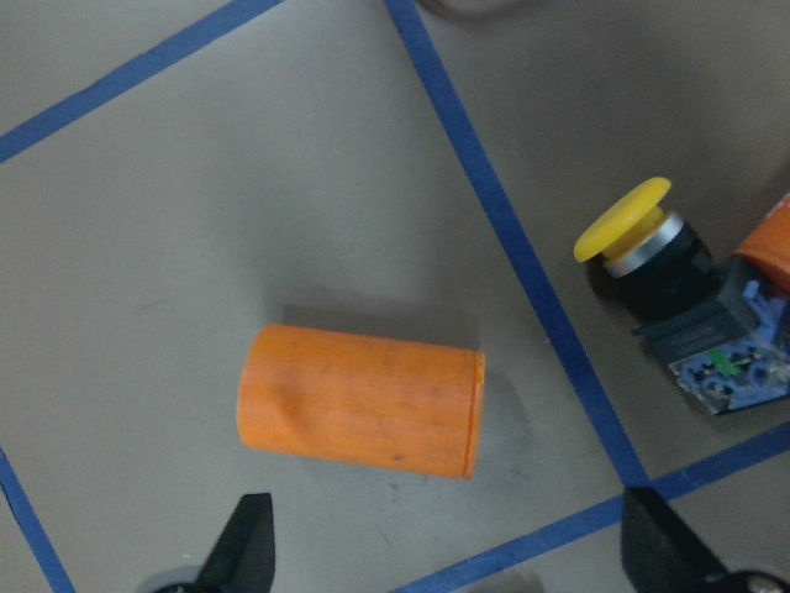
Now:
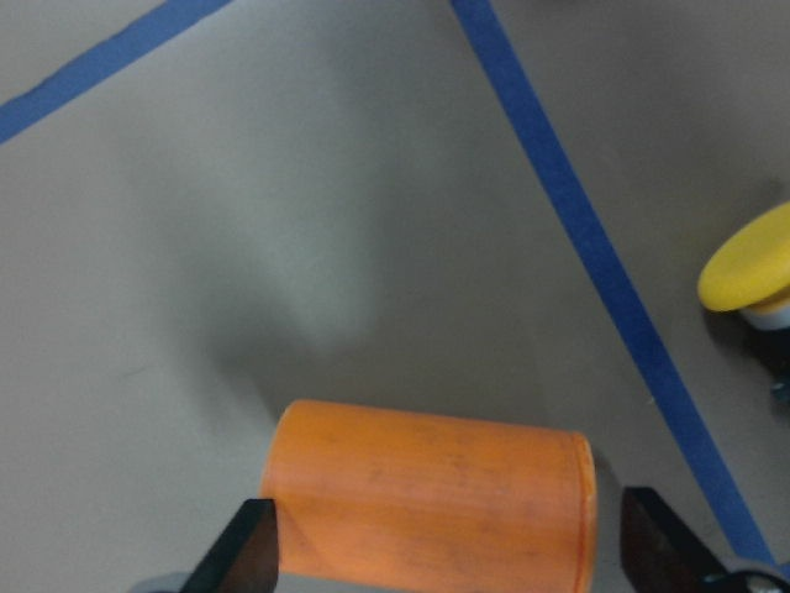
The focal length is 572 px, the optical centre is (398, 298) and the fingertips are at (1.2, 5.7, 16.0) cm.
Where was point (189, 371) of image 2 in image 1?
[192, 305]
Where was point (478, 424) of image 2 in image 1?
[406, 339]
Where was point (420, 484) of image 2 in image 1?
[358, 374]
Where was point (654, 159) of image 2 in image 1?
[550, 154]
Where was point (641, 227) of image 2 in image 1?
[539, 206]
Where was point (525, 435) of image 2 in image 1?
[439, 347]
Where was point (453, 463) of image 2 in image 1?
[383, 362]
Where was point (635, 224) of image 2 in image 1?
[534, 202]
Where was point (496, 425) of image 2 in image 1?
[421, 341]
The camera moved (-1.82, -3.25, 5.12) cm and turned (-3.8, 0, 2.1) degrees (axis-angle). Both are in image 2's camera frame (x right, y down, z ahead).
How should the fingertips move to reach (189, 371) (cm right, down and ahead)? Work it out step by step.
In image 1: (192, 305)
Lens distortion: small
Without the rotation = (192, 305) rotated by (3.8, 0, -2.1) degrees = (192, 275)
Disparity in y = 275 - 371 = -96 px
Pixels from centre = 275 - 298 = -23 px
Depth = (focal length * move down - pixels from centre * move ahead) / disparity = (572 * (-3.25) - (-23) * 5.12) / (-96) = (-1859 - (-117.76)) / (-96) = -1741.24 / (-96) = 18.1 cm
Right of the camera = (x - centre x) * depth / focal length = (189 - 398) * 18.1 / 572 = -6.6 cm
Down from the camera = (y - centre y) * depth / focal length = (371 - 298) * 18.1 / 572 = 2.3 cm
From the fingertips = (right, down, depth) - fingertips = (-6.6, 2.3, 18.1) - (1.2, 5.7, 16.0) = (-7.8, -3.4, 2.1) cm
Between the fingers? no
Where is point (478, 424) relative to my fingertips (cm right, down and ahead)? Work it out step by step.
In image 1: (406, 339)
Lens distortion: small
Without the rotation = (406, 339) rotated by (3.8, 0, -2.1) degrees = (407, 301)
Disparity in y = 301 - 424 = -123 px
Pixels from centre = 301 - 298 = 3 px
Depth = (focal length * move down - pixels from centre * move ahead) / disparity = (572 * (-3.25) - 3 * 5.12) / (-123) = (-1859 - 15.36) / (-123) = -1874.36 / (-123) = 15.2 cm
Right of the camera = (x - centre x) * depth / focal length = (478 - 398) * 15.2 / 572 = 2.1 cm
Down from the camera = (y - centre y) * depth / focal length = (424 - 298) * 15.2 / 572 = 3.3 cm
From the fingertips = (right, down, depth) - fingertips = (2.1, 3.3, 15.2) - (1.2, 5.7, 16.0) = (0.9, -2.4, -0.8) cm
Between the fingers? no
